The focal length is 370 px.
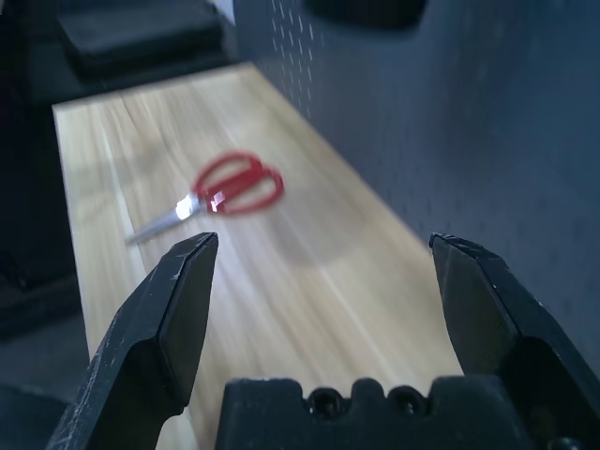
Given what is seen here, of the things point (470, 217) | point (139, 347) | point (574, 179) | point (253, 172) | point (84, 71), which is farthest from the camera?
point (84, 71)

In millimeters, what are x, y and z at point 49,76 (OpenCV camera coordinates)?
(-526, -310, 777)

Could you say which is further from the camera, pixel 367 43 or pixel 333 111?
pixel 333 111

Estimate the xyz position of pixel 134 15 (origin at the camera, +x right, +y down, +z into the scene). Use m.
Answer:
(-0.386, -0.490, 0.869)

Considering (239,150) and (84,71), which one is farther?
(84,71)

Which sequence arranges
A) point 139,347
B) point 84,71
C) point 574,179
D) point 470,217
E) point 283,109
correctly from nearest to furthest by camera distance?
1. point 139,347
2. point 574,179
3. point 470,217
4. point 283,109
5. point 84,71

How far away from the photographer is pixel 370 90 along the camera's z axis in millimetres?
338

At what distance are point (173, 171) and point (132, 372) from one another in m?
0.36

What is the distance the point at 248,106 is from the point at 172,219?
0.22 meters

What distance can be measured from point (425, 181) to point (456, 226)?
0.149ft

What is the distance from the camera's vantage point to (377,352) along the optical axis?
268 millimetres

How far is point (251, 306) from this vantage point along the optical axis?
0.29 m

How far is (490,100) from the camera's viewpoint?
0.23 m

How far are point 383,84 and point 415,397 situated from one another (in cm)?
30.3

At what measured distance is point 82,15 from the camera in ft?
2.85

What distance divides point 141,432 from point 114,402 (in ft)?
0.04

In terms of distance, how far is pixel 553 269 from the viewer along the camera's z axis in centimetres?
22.9

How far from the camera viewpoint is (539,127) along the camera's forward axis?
21.0 centimetres

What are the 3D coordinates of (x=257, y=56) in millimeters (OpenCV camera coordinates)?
(-61, -251, 558)

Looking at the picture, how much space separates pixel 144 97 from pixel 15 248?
0.61 m

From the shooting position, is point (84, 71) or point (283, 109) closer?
point (283, 109)

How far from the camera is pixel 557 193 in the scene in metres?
0.21

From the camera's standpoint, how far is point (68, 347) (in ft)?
2.82
